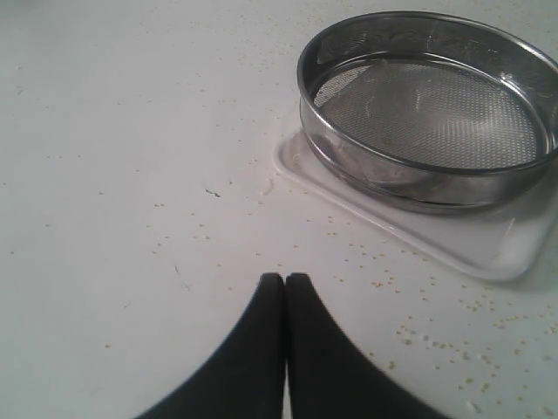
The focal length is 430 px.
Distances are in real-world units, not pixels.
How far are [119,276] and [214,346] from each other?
79 millimetres

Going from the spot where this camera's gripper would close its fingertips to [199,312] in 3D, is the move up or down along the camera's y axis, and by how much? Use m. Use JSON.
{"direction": "down", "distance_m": 0.039}

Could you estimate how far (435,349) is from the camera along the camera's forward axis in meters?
0.232

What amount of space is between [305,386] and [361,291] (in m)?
0.199

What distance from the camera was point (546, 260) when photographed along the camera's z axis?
27.3 cm

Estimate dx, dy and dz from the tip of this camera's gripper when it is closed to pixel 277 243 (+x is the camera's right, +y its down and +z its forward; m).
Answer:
(-0.002, 0.003, 0.166)

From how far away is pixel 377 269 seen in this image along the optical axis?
270mm

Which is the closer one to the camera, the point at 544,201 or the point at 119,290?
the point at 119,290

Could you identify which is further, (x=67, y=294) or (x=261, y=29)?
(x=261, y=29)

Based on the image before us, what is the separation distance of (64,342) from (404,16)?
356mm

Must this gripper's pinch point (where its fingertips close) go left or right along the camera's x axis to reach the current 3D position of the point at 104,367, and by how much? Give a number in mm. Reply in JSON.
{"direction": "left", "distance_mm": 92}

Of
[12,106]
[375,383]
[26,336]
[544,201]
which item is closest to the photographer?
[375,383]

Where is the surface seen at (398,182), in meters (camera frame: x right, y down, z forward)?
(0.078, -0.005, 0.277)

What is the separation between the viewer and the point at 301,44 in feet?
1.578

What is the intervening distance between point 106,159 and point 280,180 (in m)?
0.143

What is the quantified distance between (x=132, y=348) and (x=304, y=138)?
209 mm

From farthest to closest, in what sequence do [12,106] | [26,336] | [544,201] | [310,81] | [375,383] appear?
[12,106], [310,81], [544,201], [26,336], [375,383]

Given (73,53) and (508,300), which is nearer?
(508,300)

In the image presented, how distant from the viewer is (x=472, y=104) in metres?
0.374

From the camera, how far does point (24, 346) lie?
0.236 metres

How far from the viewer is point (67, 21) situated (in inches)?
21.28

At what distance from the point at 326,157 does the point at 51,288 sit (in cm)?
20.1

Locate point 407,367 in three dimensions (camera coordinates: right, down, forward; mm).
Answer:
(68, 92, 225)

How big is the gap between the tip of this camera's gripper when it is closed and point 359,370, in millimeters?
49

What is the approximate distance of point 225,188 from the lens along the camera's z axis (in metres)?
0.324

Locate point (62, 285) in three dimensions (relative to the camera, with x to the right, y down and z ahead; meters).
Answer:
(-0.131, 0.058, 0.264)

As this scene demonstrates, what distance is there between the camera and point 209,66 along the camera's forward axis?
0.452 meters
